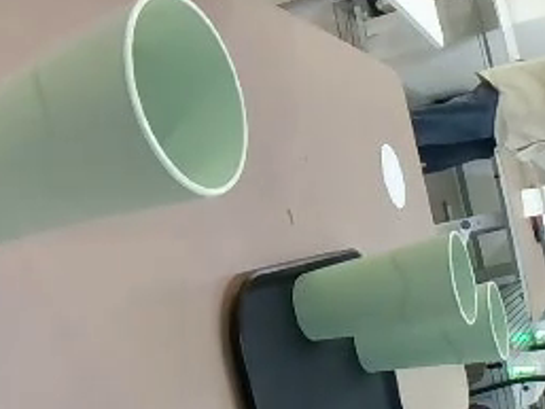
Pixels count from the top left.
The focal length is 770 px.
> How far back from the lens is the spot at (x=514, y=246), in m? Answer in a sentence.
The z-distance from the camera to the spot at (x=514, y=246) is 2.379 metres.
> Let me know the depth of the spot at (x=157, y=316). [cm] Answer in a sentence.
The distance between the lens and the spot at (x=157, y=316) is 52.8 centimetres.
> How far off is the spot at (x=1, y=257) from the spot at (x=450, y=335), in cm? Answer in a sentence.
In the real scene, the spot at (x=450, y=335) and the spot at (x=1, y=257) are separated by 49.4 centimetres, point to point.
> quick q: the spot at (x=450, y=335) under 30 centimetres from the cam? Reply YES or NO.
NO
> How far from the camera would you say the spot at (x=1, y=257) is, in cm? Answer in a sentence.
From the lens, the spot at (x=1, y=257) is about 41.1 centimetres away.
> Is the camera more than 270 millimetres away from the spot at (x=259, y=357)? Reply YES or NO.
YES
